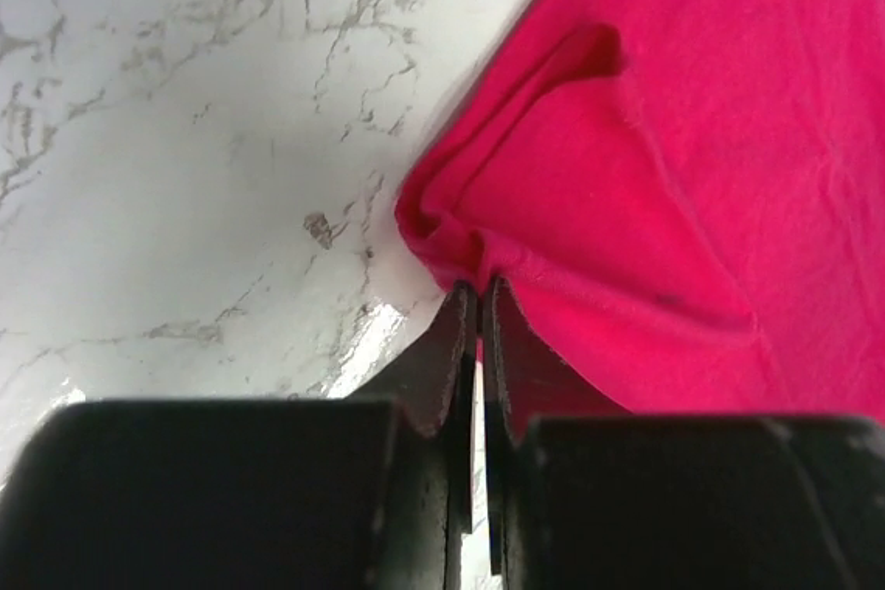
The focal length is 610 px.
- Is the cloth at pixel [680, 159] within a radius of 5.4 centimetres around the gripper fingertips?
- no
